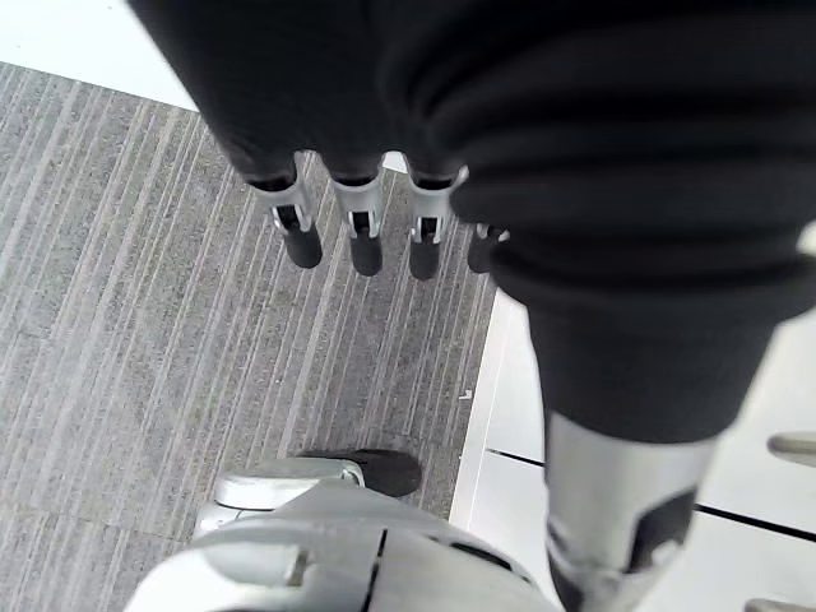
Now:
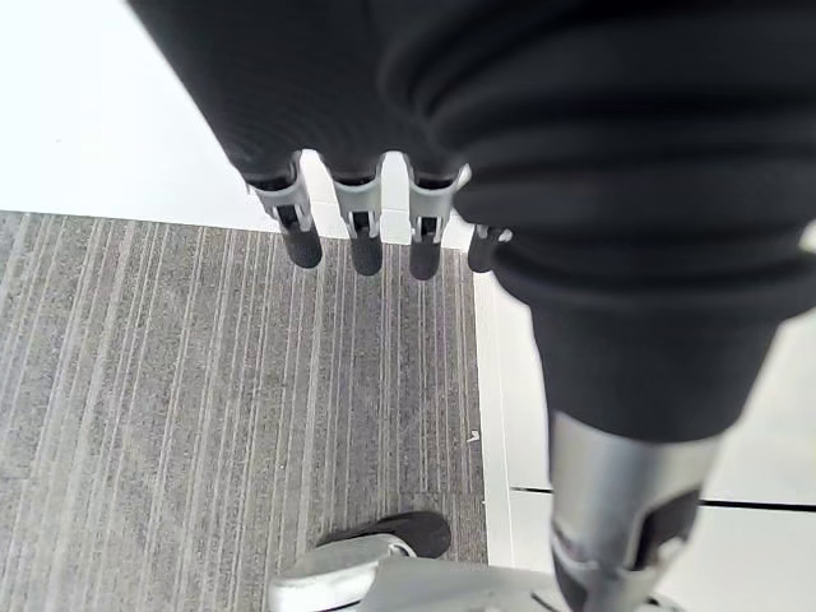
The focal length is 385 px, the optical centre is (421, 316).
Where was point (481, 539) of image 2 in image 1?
[449, 490]
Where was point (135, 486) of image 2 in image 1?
[141, 367]
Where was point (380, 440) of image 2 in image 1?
[375, 378]
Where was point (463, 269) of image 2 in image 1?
hidden
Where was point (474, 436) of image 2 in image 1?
[467, 395]
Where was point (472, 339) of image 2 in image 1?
[489, 301]
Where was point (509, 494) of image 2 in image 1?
[483, 454]
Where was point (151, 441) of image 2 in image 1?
[161, 330]
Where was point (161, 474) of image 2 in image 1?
[166, 362]
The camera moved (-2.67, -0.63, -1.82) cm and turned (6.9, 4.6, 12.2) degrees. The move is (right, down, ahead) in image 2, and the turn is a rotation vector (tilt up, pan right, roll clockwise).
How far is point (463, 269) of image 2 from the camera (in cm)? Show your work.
In image 1: hidden, so can't triangulate
Depth by eye ≈ 71.2 cm
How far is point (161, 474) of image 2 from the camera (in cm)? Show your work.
In image 1: (166, 362)
Lens distortion: small
Without the rotation = (166, 362) rotated by (-6.9, -4.6, -12.2) degrees = (132, 476)
Disparity in x = 132 - 161 = -29 px
Pixels from centre = 132 - 421 = -289 px
Depth = (focal length × move right - pixels from centre × move ahead) / disparity = (385 × (-2.67) - (-289) × (-1.82)) / (-29) = (-1027.95 - 525.98) / (-29) = -1553.93 / (-29) = 53.6 cm
